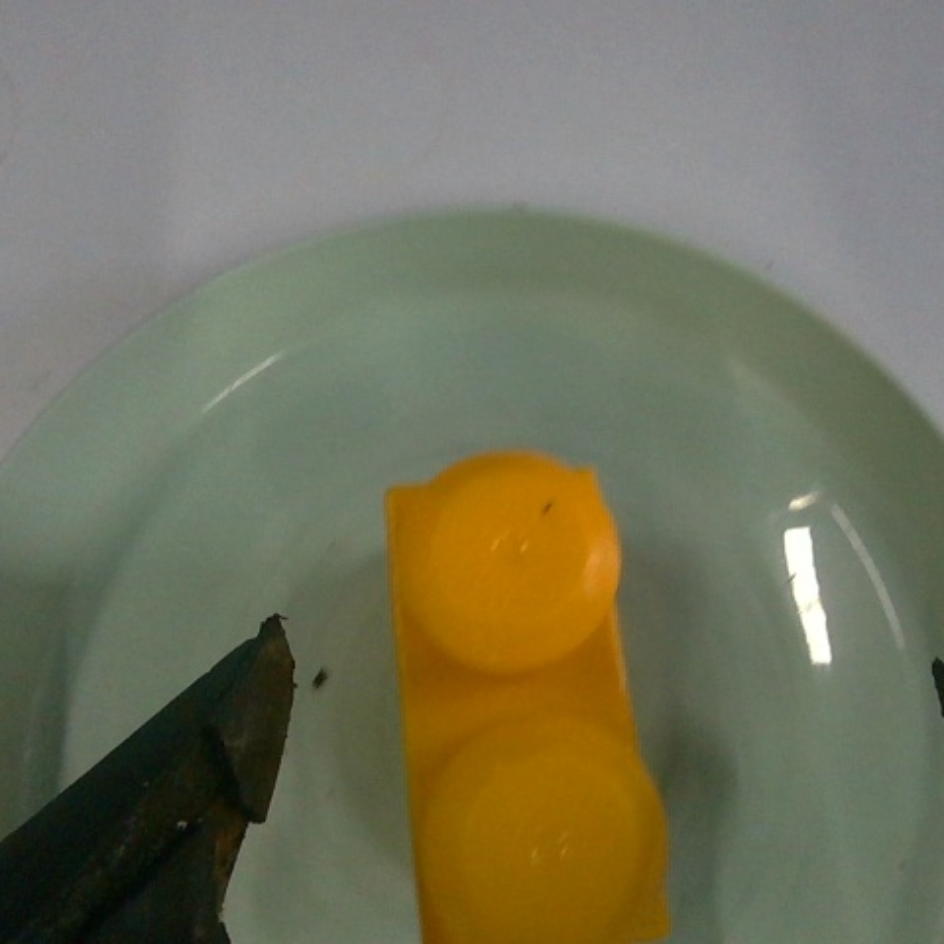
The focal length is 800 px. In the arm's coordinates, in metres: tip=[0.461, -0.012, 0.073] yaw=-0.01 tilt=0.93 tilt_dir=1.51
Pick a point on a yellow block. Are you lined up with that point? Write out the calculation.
Yellow block: pixel (520, 693)
Where the gripper would land if it went straight down: (614, 675)
Offset right in the picture ≈ -0.012 m
Offset up in the picture ≈ -0.003 m
Picture right, in the arm's axes = (cos(yaw), sin(yaw)) = (cos(-0.01), sin(-0.01)) = (1.000, -0.010)
Picture up, in the arm's axes = (-sin(yaw), cos(yaw)) = (0.010, 1.000)
Move = offset right × picture right + offset up × picture up = -0.012 × (1.000, -0.010) + (-0.003) × (0.010, 1.000) = (-0.012, -0.003) m
Target = tip + move = (0.461, -0.012) + (-0.012, -0.003) = (0.449, -0.015) m
Length of the move = √((-0.012)² + (-0.003)²) = 0.012 m
Lined up (within 0.02 m)? 0.012 < 0.02, so yes
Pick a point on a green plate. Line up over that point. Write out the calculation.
Green plate: pixel (189, 413)
Where the gripper would land if it went straight down: (614, 675)
Offset right in the picture ≈ -0.070 m
Offset up in the picture ≈ 0.051 m
Picture right, in the arm's axes = (cos(yaw), sin(yaw)) = (cos(-0.01), sin(-0.01)) = (1.000, -0.010)
Picture up, in the arm's axes = (-sin(yaw), cos(yaw)) = (0.010, 1.000)
Move = offset right × picture right + offset up × picture up = -0.070 × (1.000, -0.010) + 0.051 × (0.010, 1.000) = (-0.069, 0.052) m
Target = tip + move = (0.461, -0.012) + (-0.069, 0.052) = (0.392, 0.040) m
Length of the move = √((-0.069)² + 0.052²) = 0.086 m
Already lined up (within 0.02 m)? 0.086 ≥ 0.02, so no
